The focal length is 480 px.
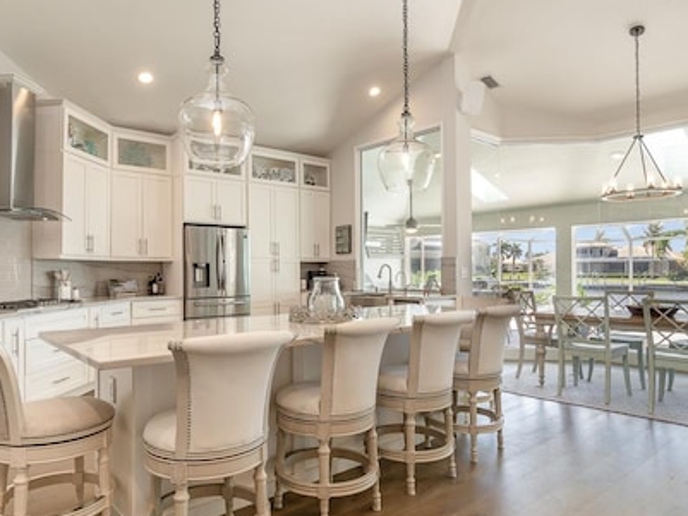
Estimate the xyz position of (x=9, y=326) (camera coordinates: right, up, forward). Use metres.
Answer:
(-2.42, -0.50, 3.27)

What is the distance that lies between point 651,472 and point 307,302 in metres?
2.19

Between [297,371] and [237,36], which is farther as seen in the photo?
[237,36]

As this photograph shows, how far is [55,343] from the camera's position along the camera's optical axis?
197 cm

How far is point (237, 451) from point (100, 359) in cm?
59

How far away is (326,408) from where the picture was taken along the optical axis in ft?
6.73

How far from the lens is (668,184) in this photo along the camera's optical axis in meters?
4.64

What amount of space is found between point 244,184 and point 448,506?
14.4 feet

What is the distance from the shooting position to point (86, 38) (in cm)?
402

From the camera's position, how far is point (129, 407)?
1.92m

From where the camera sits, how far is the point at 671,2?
13.2 feet

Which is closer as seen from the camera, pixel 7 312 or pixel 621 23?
pixel 7 312

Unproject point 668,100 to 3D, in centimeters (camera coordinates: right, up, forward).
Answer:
(332, 160, 521)

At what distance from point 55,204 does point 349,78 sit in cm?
316

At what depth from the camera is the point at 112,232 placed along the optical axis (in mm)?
4880

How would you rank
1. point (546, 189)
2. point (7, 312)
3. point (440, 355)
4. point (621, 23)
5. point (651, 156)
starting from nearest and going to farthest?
1. point (440, 355)
2. point (7, 312)
3. point (621, 23)
4. point (651, 156)
5. point (546, 189)

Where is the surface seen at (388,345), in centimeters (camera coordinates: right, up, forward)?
(27, -56, 301)

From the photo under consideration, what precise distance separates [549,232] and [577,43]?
8.17ft

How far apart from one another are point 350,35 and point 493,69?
1567mm

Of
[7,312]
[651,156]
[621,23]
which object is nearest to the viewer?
[7,312]

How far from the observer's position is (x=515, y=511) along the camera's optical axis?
2.24m

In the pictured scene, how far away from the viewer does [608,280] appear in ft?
20.1

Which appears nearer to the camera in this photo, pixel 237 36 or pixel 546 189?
pixel 237 36
